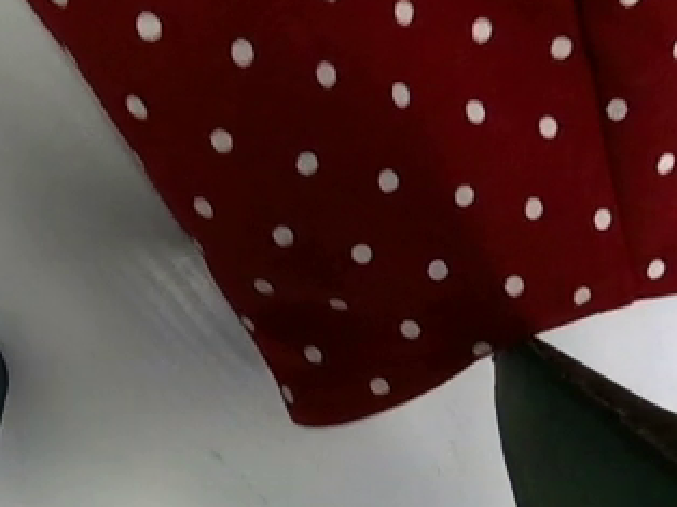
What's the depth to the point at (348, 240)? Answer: approximately 15 cm
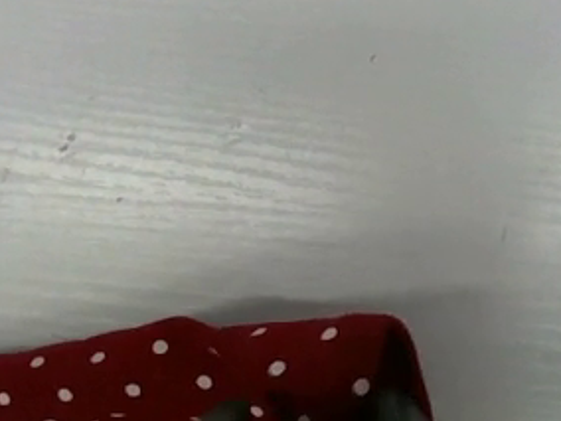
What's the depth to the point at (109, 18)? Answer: approximately 20 cm
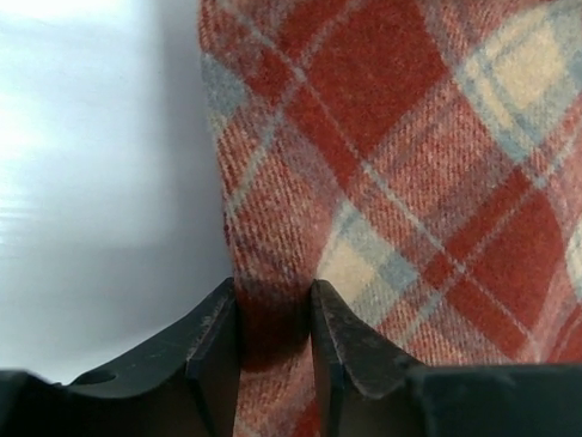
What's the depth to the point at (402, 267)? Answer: approximately 16 cm
